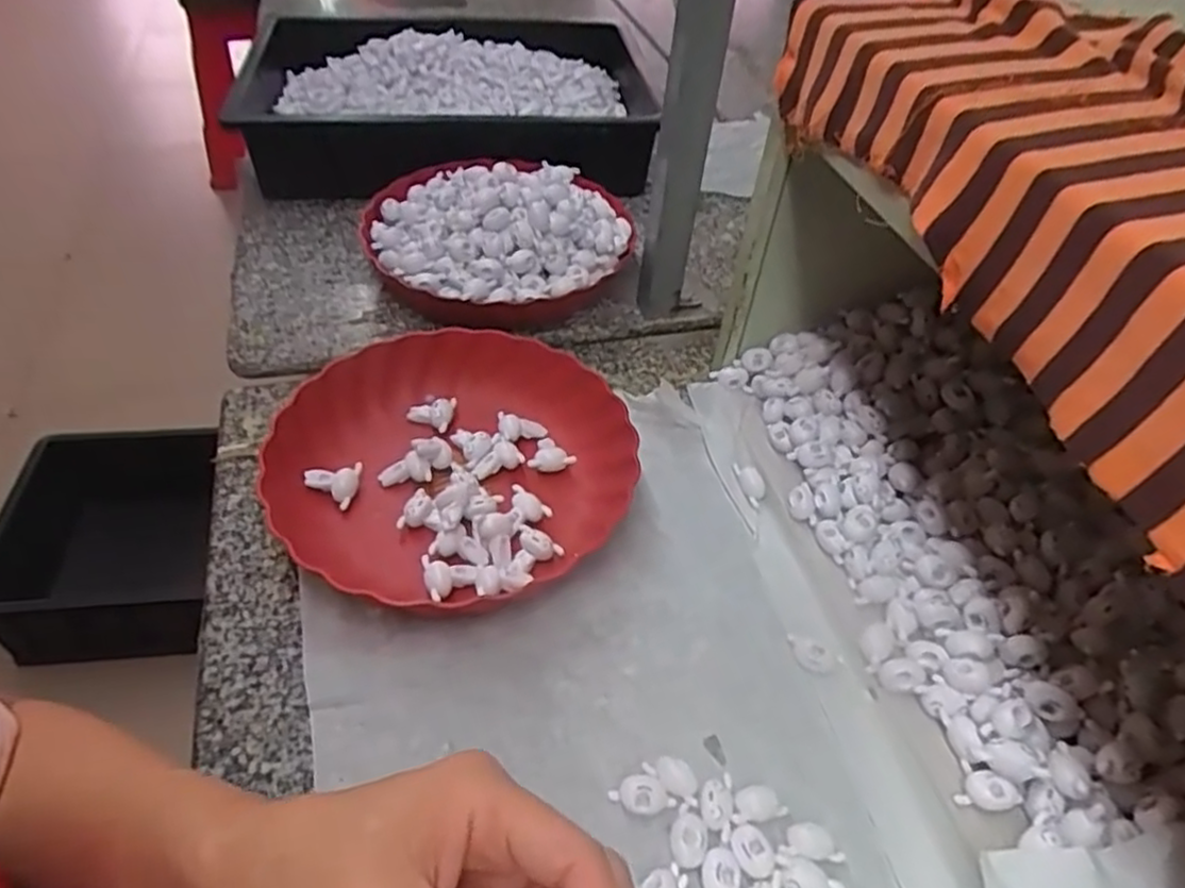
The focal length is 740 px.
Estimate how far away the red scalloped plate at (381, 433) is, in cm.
52.3
